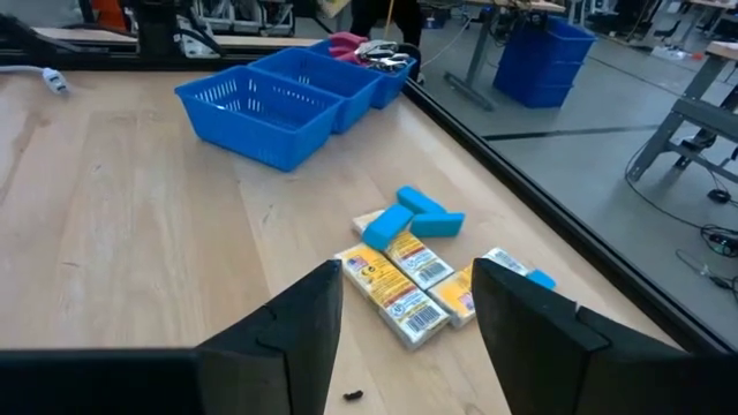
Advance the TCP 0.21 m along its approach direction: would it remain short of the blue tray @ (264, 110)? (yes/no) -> yes
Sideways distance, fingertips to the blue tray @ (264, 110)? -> 0.152 m to the left or so.
